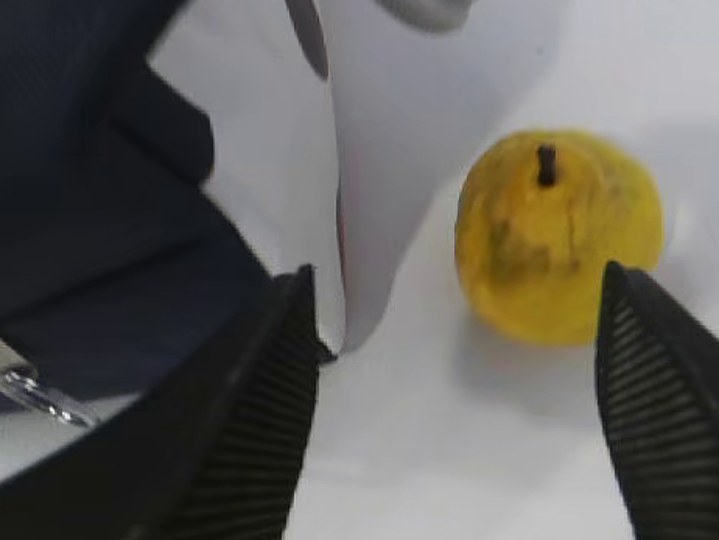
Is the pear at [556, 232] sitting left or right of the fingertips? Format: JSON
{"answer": "right"}
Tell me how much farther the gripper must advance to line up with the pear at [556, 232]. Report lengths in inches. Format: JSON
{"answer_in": 3.3}
